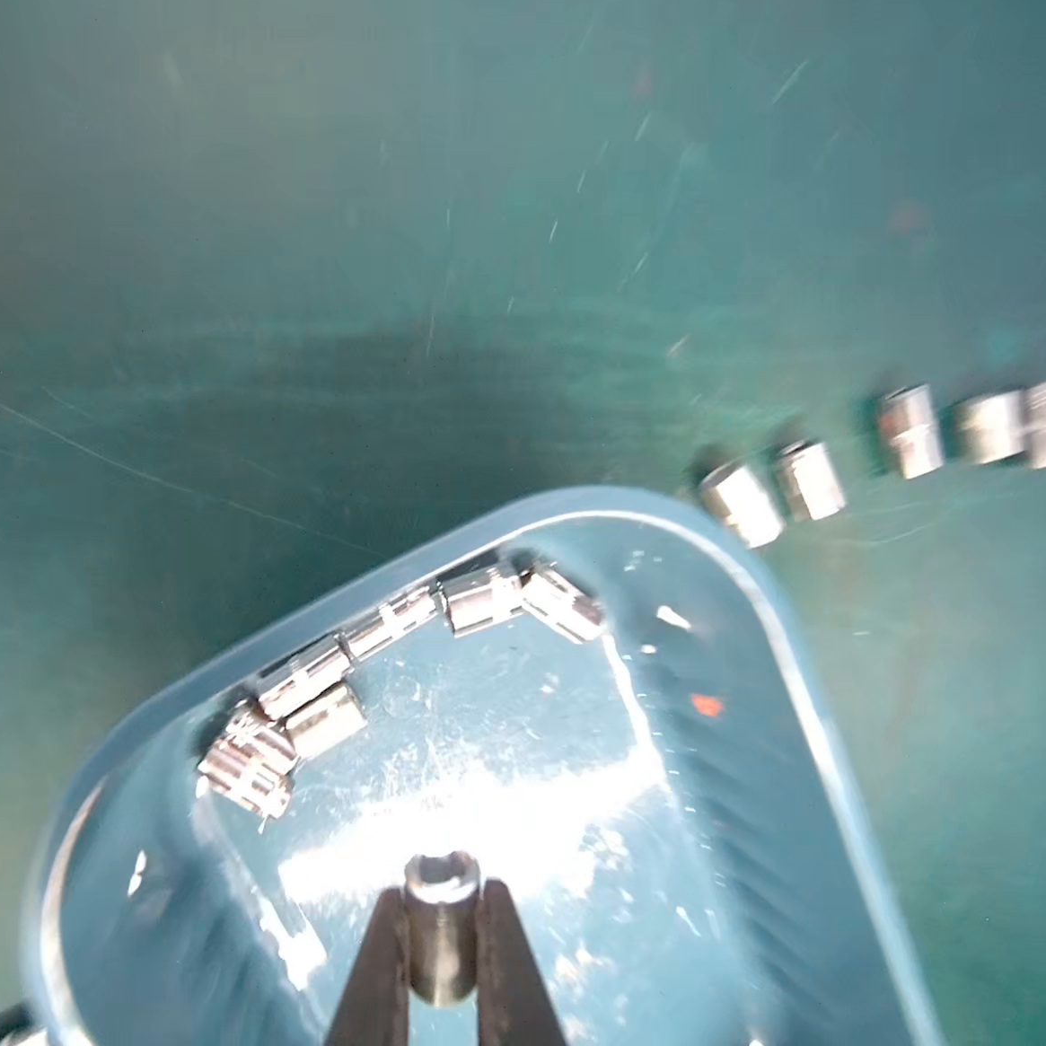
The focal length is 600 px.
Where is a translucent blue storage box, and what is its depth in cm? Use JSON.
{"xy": [791, 639], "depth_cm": 12.8}
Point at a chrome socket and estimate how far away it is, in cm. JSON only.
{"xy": [439, 947], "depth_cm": 8.3}
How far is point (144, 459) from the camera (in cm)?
16.4
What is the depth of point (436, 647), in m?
0.181
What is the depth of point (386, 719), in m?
0.182
